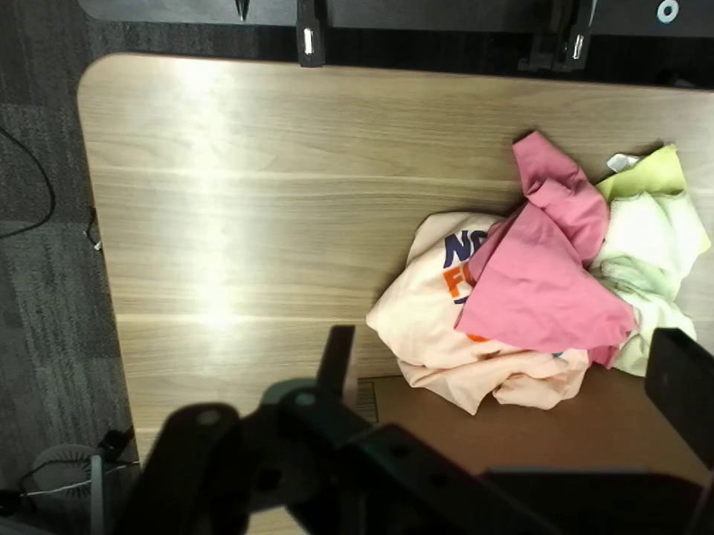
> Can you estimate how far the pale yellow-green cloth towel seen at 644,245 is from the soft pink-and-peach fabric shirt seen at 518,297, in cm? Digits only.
15
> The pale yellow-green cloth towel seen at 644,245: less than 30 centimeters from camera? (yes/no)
no
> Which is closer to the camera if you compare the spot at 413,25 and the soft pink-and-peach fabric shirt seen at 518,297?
spot at 413,25
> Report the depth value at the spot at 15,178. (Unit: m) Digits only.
1.32
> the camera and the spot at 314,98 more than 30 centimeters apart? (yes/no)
yes
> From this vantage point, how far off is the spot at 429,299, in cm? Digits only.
59
